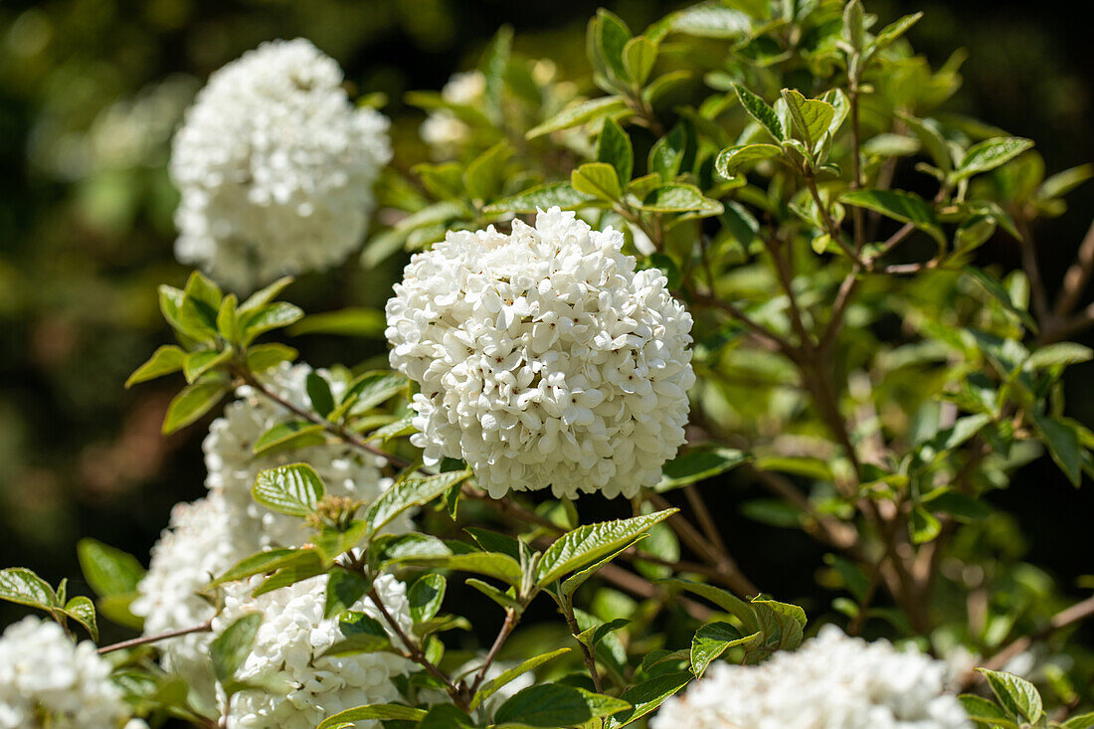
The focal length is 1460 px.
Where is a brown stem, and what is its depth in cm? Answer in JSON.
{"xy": [155, 638], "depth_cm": 46.0}
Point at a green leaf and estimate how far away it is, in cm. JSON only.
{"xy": [592, 544], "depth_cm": 43.0}
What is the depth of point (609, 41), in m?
0.561
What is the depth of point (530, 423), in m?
0.436
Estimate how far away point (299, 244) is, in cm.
67.1
